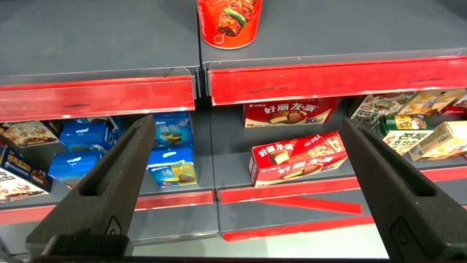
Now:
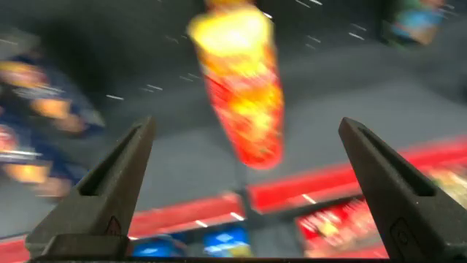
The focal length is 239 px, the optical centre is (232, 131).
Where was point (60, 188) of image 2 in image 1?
out of view
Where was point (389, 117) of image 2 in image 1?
[385, 17]
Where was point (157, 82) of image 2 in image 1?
out of view
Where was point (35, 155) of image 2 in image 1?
out of view
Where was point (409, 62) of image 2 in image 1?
out of view
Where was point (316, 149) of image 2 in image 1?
[296, 36]
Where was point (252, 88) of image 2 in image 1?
out of view
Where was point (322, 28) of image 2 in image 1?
out of view
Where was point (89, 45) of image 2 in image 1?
out of view
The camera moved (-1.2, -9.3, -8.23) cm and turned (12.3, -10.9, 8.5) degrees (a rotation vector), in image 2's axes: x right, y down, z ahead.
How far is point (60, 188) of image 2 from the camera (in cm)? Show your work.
Same point in image 1: out of view, so can't triangulate
Depth by eye ≈ 36.1 cm
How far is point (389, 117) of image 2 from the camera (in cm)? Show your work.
Same point in image 1: (385, 17)
Lens distortion: small
Corrected for the turn = (385, 17) rotated by (-12.3, 10.9, -8.5) degrees = (423, 39)
Disparity in y = 39 − 117 = -78 px
Pixels from centre = 39 − 131 = -92 px
Depth = (focal length × move down − pixels from centre × move ahead) / disparity = (239 × (-9.3) − (-92) × (-8.23)) / (-78) = (-2222.7 − 757.16) / (-78) = -2979.86 / (-78) = 38.2 cm
